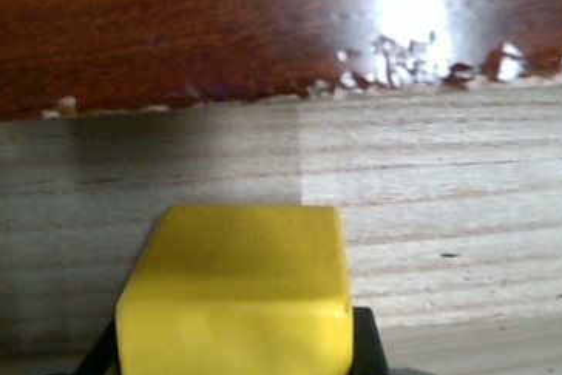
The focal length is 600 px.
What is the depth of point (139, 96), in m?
0.100
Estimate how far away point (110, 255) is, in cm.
19.1
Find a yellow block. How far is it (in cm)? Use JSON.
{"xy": [233, 312], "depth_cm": 12.4}
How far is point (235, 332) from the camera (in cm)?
12.5
